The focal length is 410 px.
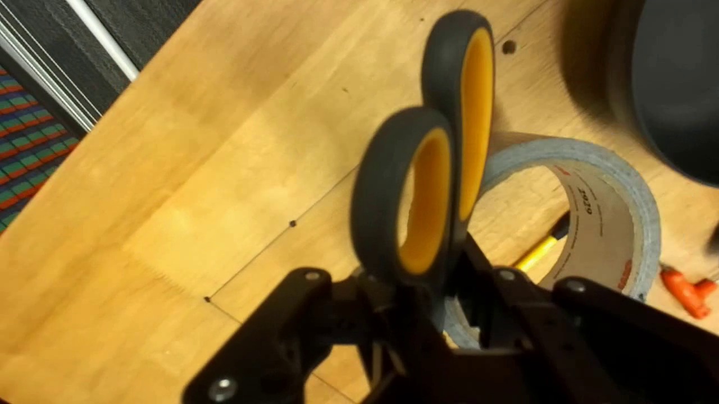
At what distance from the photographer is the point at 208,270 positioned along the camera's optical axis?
332mm

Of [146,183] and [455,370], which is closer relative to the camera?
[455,370]

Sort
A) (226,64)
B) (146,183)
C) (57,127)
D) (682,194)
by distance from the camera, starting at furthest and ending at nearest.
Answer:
(57,127)
(682,194)
(146,183)
(226,64)

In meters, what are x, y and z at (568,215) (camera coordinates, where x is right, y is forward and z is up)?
(0.161, 0.321, -0.009)

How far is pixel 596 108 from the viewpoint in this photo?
0.29 m

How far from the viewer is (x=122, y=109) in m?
0.28

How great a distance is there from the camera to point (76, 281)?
1.083 ft

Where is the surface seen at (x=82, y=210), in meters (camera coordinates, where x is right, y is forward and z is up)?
(-0.207, 0.306, -0.004)

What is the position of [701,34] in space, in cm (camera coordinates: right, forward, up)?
(22.1, 26.8, 11.0)

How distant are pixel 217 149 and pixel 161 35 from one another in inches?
38.40

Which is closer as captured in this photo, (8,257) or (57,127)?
(8,257)

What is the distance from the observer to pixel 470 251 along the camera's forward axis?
14.5 cm

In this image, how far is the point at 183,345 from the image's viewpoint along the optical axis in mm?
362

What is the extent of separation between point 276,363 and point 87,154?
27.6 cm

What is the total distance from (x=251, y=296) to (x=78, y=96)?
1108 millimetres

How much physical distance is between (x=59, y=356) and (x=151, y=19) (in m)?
0.97

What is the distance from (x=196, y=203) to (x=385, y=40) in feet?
0.59

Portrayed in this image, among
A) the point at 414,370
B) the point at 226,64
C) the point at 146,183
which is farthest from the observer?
the point at 146,183

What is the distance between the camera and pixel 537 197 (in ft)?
1.04

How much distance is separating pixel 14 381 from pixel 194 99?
0.32 meters

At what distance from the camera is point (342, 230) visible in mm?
322

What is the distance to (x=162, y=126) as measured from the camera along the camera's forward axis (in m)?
0.28

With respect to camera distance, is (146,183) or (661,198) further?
(661,198)
